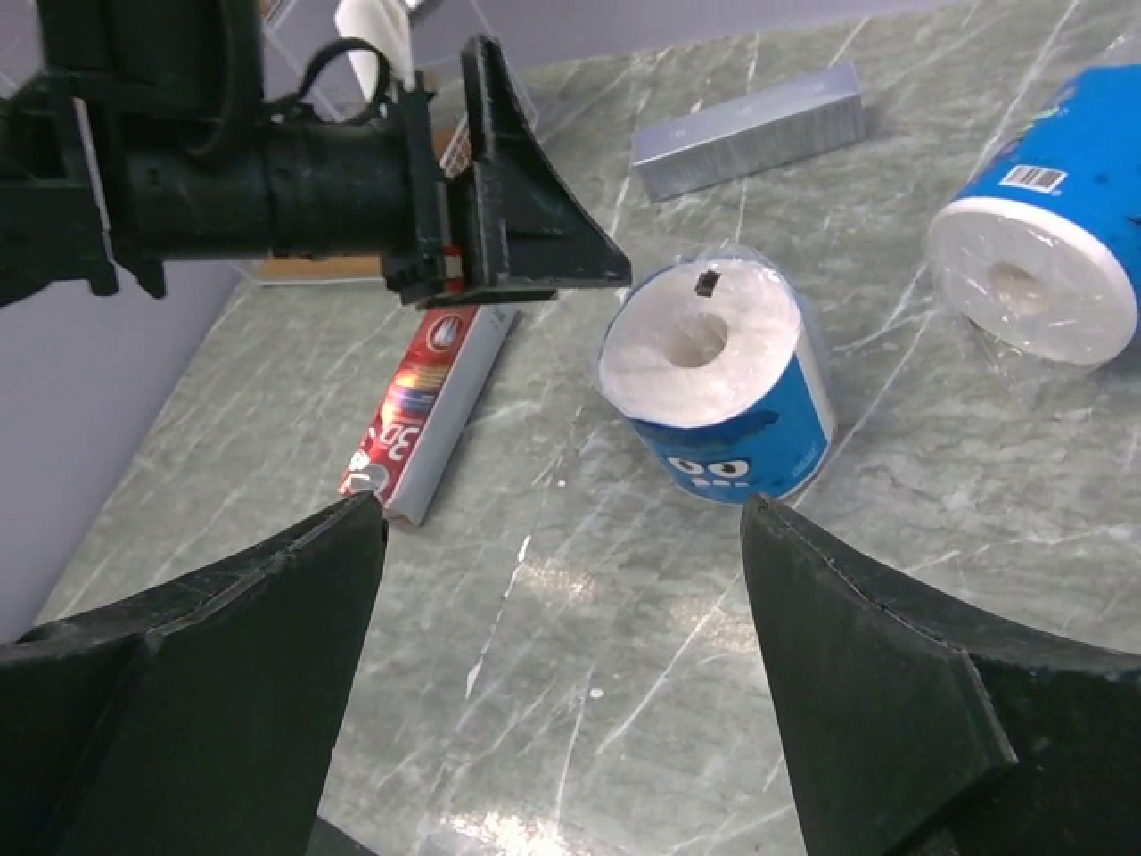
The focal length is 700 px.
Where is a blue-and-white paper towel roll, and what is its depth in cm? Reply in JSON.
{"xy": [715, 378], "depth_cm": 35.2}
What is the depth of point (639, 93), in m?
0.653
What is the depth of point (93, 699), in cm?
6.3
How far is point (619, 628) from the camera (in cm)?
42.4
